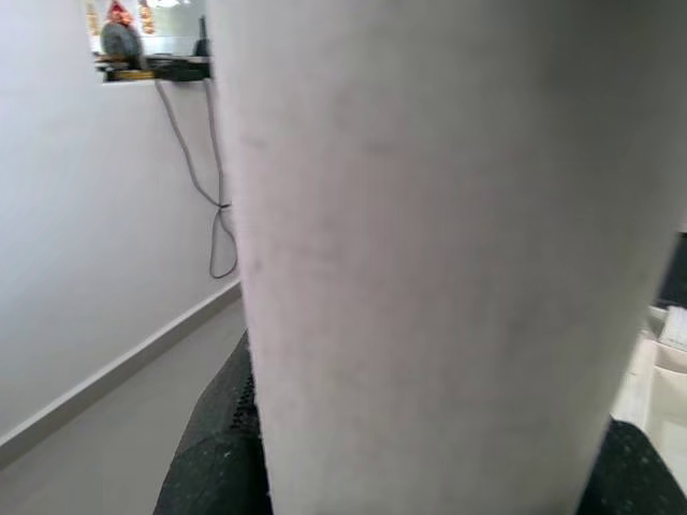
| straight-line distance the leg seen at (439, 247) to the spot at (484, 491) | 35 millimetres |
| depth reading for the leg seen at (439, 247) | 48 millimetres |
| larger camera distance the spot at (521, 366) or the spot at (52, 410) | The spot at (52, 410) |
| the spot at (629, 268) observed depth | 51 millimetres |
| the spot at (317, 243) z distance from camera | 50 millimetres |
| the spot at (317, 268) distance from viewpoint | 51 millimetres |
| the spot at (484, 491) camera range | 58 millimetres |
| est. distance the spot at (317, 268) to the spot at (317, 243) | 3 millimetres |
